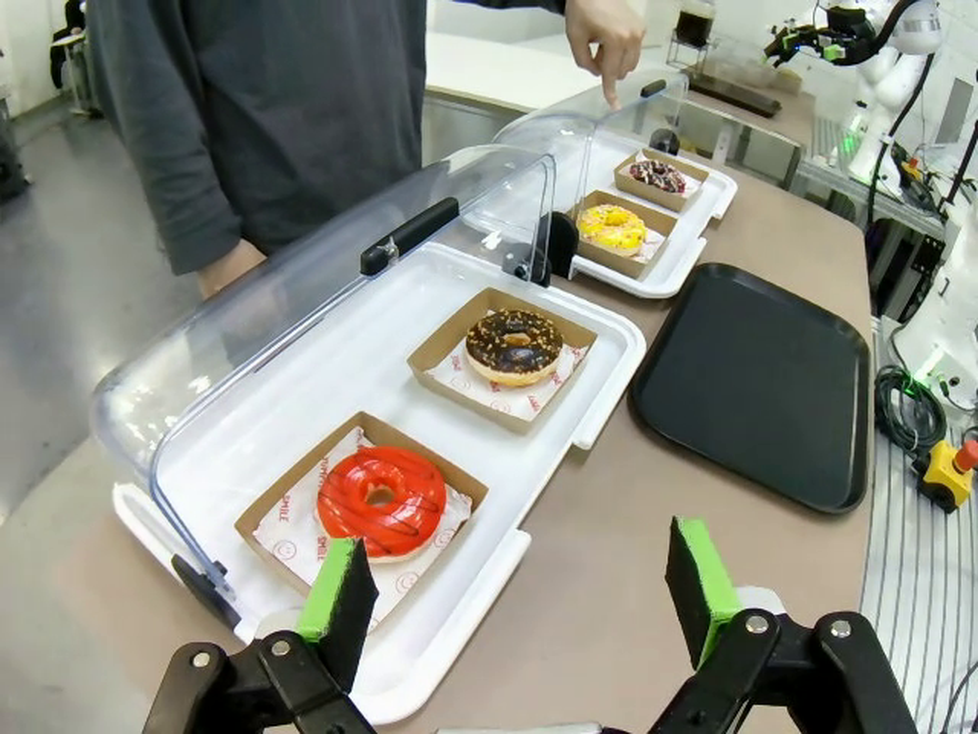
- Considering only the image's vertical axis, to reach the black tray seen at (752,378), which way does the red donut seen at (399,526) need to move?
[1] up
[2] down
- [1] up
- To bring the yellow donut seen at (605,225) to the black tray seen at (752,378), is the motion to the right or to the left in the image?
[1] left
[2] right
- [2] right
- Depth from the camera, the red donut seen at (399,526) as reference: is the black tray seen at (752,378) closer or farther?
[1] farther
[2] closer
- [1] farther
- Could you check if the red donut seen at (399,526) is to the left or right of the black tray seen at (752,378) in this image?
[1] left
[2] right
- [1] left
- For reaching the red donut seen at (399,526), does the yellow donut seen at (605,225) go up or down in the picture?
[1] up
[2] down
- [2] down
